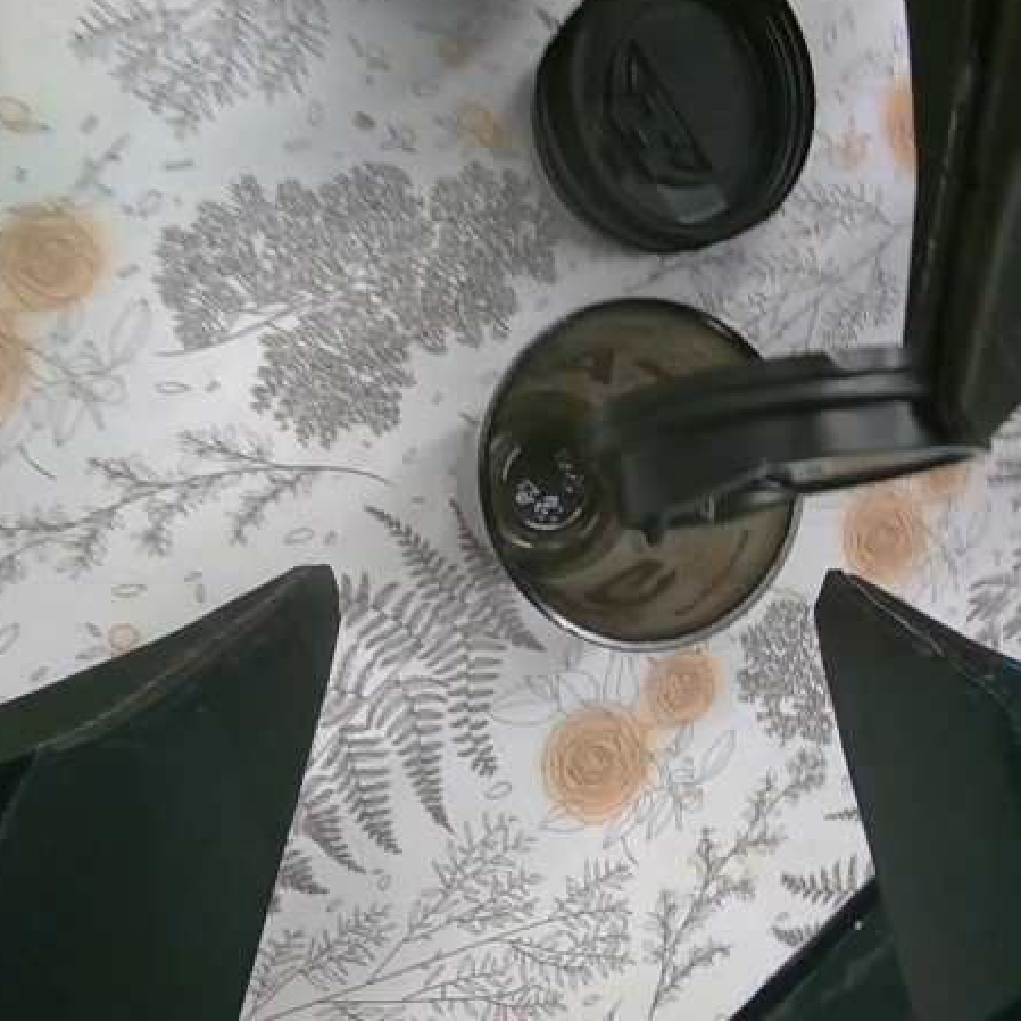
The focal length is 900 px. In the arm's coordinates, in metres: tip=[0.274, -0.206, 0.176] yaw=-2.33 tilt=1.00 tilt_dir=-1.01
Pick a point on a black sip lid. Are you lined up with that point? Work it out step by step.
Black sip lid: pixel (676, 87)
Where the gripper would land if it went straight down: (409, 572)
Error right in the picture ≈ 0.076 m
Error up in the picture ≈ 0.159 m
Picture right, in the arm's axes = (cos(yaw), sin(yaw)) = (cos(-2.33), sin(-2.33)) = (-0.688, -0.725)
Picture up, in the arm's axes = (-sin(yaw), cos(yaw)) = (0.725, -0.688)
Move = error right × picture right + error up × picture up = 0.076 × (-0.688, -0.725) + 0.159 × (0.725, -0.688) = (0.063, -0.164) m
Goal = tip + move = (0.274, -0.206) + (0.063, -0.164) = (0.337, -0.370) m
Distance to move = √(0.063² + (-0.164)²) = 0.176 m
Lined up (within 0.02 m)? 0.176 ≥ 0.02, so no
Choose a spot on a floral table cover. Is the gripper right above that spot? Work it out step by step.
Floral table cover: pixel (226, 242)
Where the gripper would land if it went straight down: (409, 572)
Error right in the picture ≈ -0.060 m
Error up in the picture ≈ 0.104 m
Picture right, in the arm's axes = (cos(yaw), sin(yaw)) = (cos(-2.33), sin(-2.33)) = (-0.688, -0.725)
Picture up, in the arm's axes = (-sin(yaw), cos(yaw)) = (0.725, -0.688)
Move = error right × picture right + error up × picture up = -0.060 × (-0.688, -0.725) + 0.104 × (0.725, -0.688) = (0.117, -0.028) m
Goal = tip + move = (0.274, -0.206) + (0.117, -0.028) = (0.391, -0.234) m
Distance to move = √(0.117² + (-0.028)²) = 0.120 m
Lined up (within 0.02 m)? 0.120 ≥ 0.02, so no
